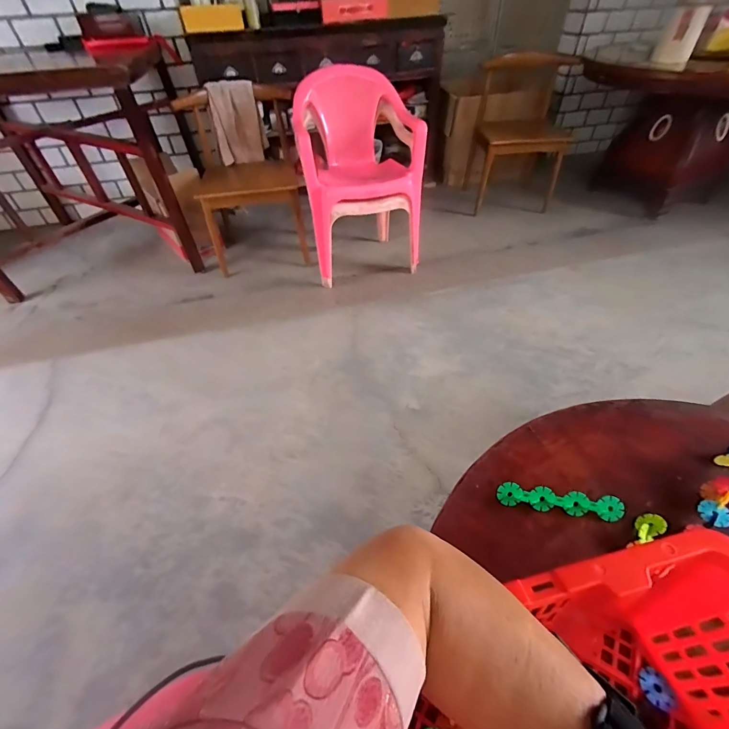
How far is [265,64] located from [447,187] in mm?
1197

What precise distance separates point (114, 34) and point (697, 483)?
2.584 metres

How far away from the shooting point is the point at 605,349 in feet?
4.425

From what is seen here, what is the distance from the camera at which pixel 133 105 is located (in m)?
1.351

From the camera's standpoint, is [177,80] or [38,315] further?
[177,80]

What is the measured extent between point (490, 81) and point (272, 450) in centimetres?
209.5

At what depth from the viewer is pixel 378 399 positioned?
1253mm

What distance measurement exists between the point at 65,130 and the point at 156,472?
1.604 m

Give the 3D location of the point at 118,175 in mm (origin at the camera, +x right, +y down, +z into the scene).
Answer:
(-1382, -1064, 2018)

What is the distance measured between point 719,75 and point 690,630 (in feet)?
6.965

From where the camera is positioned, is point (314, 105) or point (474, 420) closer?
point (474, 420)

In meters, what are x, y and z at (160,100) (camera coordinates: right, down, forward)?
(-1.051, -1.359, 1.848)

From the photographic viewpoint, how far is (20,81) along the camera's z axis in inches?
49.48

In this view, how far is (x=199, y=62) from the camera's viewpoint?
1754 mm

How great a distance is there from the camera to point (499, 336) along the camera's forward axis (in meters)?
1.420

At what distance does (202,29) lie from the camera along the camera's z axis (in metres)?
1.666

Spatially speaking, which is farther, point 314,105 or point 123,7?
point 123,7

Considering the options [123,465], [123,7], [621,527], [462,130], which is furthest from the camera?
[462,130]

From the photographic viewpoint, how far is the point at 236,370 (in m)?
1.348

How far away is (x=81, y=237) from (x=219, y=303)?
0.953 m

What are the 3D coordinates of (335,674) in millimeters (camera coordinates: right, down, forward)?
(-13, 142, 164)

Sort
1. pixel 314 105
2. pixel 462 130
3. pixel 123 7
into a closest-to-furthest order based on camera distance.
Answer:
1. pixel 314 105
2. pixel 123 7
3. pixel 462 130

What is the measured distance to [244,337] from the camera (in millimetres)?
1449
